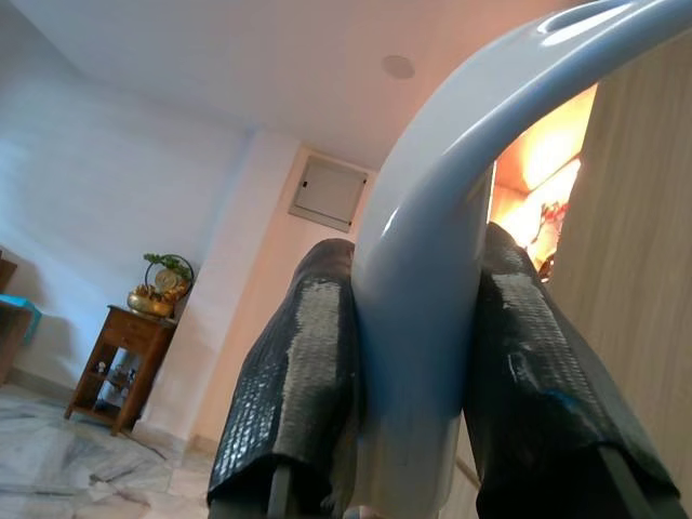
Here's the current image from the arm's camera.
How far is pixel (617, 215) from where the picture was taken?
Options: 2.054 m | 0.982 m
0.982 m
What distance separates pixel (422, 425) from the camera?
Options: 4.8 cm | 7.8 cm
7.8 cm
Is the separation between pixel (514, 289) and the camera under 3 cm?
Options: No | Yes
No
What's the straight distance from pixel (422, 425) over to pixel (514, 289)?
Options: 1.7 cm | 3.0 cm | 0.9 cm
3.0 cm
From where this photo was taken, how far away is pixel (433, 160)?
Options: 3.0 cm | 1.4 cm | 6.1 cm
6.1 cm
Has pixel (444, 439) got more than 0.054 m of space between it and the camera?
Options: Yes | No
Yes
